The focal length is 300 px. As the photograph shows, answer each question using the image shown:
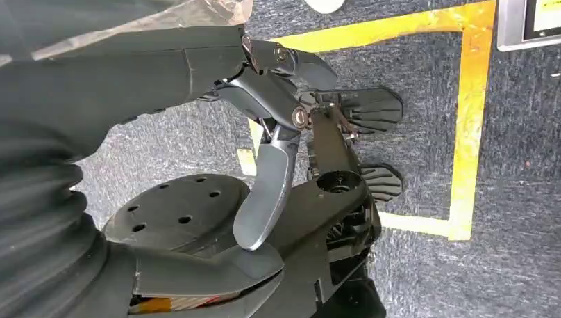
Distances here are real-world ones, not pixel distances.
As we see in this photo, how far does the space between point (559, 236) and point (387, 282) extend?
39.2 cm

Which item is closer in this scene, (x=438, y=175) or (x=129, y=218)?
(x=129, y=218)

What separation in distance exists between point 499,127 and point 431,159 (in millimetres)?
131

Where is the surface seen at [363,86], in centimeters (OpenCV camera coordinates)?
(17.1, -14.9, 60.8)

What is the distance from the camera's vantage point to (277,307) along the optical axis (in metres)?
0.23

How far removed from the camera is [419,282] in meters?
0.75

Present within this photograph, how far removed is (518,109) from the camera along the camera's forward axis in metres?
0.50

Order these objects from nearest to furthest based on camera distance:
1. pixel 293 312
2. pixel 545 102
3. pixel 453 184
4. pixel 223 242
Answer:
1. pixel 223 242
2. pixel 293 312
3. pixel 545 102
4. pixel 453 184

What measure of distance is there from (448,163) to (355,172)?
37.0 centimetres

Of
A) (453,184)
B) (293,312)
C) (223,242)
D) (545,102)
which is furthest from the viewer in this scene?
(453,184)

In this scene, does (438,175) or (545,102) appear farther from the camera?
(438,175)

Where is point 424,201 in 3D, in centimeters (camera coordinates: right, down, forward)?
(32.1, 9.4, 65.4)

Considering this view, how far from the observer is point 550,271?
59.3 cm

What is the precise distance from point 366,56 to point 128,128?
876 millimetres

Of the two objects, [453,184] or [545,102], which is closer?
[545,102]

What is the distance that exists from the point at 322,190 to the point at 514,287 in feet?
2.07

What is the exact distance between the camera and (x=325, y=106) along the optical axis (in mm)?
639

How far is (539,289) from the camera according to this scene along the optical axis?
617 millimetres

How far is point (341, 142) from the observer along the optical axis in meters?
0.41

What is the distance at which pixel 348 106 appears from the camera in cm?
62.8

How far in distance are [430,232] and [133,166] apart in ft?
3.43

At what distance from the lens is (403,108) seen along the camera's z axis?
1.934 feet

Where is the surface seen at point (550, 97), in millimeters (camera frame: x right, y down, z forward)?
(444, -102, 476)
